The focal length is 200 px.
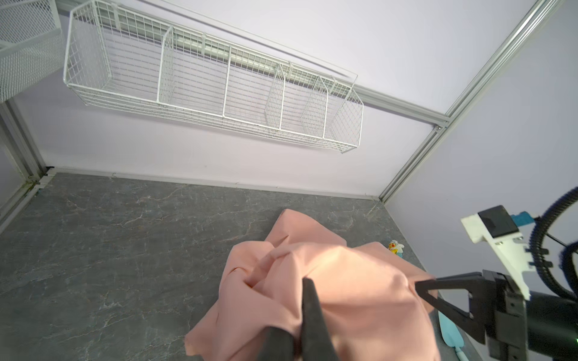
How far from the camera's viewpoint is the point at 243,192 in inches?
27.20

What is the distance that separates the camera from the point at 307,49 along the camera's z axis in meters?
0.495

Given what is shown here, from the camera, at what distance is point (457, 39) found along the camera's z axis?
56.7 centimetres

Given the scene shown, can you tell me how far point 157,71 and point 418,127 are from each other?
0.832m

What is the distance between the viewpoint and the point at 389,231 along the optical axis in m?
0.802

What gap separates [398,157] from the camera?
32.95 inches

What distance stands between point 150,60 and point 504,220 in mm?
660

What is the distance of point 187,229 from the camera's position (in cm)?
53.3

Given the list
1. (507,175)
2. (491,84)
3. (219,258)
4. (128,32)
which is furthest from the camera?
(491,84)

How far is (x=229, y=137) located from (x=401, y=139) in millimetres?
625

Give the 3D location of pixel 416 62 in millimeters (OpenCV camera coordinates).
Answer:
(357, -308, 584)

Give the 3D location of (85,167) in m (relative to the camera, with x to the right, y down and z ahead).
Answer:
(-0.578, -0.025, 0.565)

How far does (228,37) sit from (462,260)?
912mm

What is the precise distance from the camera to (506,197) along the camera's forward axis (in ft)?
1.934

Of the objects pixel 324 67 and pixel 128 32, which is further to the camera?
pixel 324 67

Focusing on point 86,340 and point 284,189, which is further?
point 284,189

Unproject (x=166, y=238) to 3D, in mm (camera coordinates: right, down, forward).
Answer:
(-311, 141, 502)

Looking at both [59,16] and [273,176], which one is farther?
[273,176]

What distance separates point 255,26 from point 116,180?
53.1 cm

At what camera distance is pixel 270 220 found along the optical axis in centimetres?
64.6

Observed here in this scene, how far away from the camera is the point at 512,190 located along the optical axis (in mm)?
578

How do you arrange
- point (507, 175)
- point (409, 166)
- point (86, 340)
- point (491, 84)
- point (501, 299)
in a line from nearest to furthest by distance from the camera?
point (501, 299) < point (86, 340) < point (507, 175) < point (491, 84) < point (409, 166)

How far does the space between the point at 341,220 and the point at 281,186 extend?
25.7 centimetres
